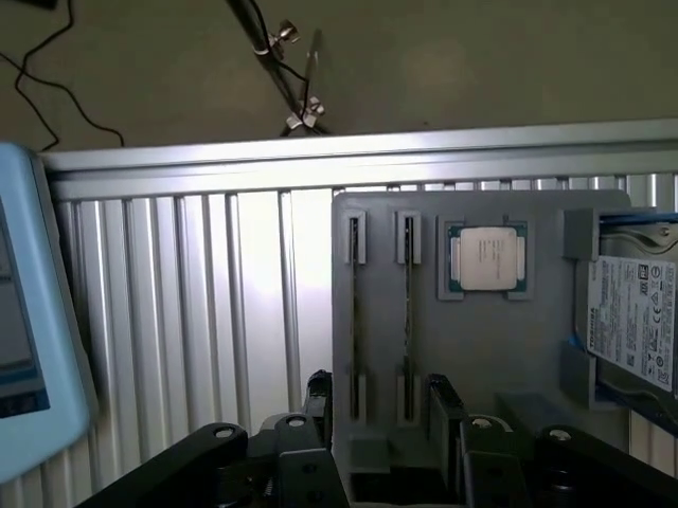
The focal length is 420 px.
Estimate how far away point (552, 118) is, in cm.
112.5
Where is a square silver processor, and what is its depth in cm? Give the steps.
Position in the image: (488, 254)
Opposite edges: (450, 258), (524, 258)
Size in pixels = 524 - 450 = 74 px
Physical size ≈ 4.9 cm
Distance from the camera = focal length · physical size / size in pixels = 420 · 4.9 / 74 = 27.8 cm
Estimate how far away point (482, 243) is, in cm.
27.6
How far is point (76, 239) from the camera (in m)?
0.313
